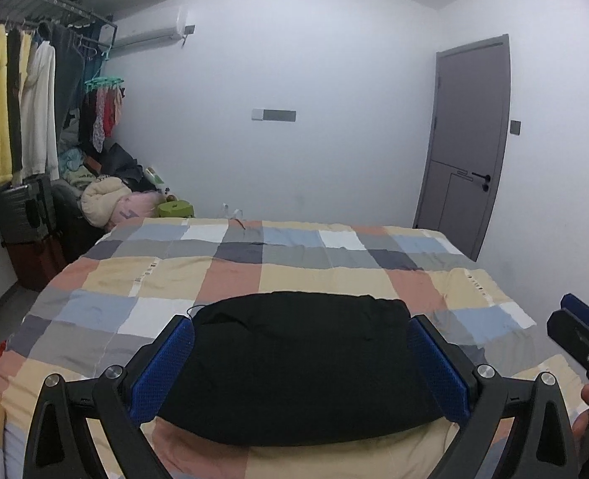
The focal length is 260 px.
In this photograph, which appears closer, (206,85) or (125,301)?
(125,301)

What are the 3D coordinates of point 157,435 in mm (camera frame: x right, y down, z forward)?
(-254, 357, 320)

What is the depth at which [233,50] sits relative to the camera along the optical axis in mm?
1608

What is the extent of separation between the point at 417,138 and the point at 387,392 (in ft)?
7.27

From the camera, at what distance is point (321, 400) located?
1.086 feet

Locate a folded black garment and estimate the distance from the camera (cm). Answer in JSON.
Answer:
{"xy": [301, 363], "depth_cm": 36.9}

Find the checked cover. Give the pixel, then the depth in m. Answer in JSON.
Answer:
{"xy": [263, 266], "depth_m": 0.910}

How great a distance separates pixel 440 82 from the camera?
1.70 metres

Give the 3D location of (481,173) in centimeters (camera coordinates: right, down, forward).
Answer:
(128.1, -45.5, 138.7)

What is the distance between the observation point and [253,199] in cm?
214.5

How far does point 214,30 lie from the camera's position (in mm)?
1506

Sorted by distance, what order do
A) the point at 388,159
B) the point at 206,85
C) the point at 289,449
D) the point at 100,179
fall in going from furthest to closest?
the point at 388,159, the point at 206,85, the point at 100,179, the point at 289,449

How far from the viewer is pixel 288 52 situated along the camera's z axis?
1.65m

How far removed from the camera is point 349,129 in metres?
1.95

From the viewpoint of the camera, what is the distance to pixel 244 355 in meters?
0.38

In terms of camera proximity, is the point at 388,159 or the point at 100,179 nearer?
the point at 100,179

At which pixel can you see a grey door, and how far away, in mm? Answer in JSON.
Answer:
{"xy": [464, 144], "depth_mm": 1534}

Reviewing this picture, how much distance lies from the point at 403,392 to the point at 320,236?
855 millimetres

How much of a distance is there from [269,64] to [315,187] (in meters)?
1.10

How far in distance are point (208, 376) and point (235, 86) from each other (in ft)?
6.62
